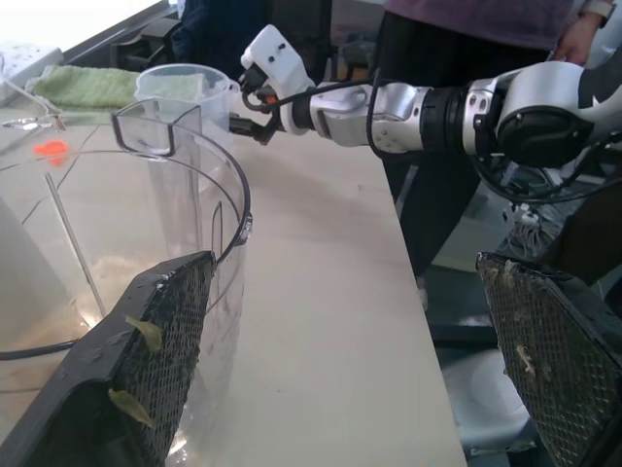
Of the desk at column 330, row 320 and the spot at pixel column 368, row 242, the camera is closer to the desk at column 330, row 320.
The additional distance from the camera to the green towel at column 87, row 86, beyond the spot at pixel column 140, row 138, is 14.4 inches.
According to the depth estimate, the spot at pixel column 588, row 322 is 2.5 inches from the camera.
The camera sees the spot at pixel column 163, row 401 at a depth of 2.7 inches.
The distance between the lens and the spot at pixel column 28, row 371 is 3.6 inches.
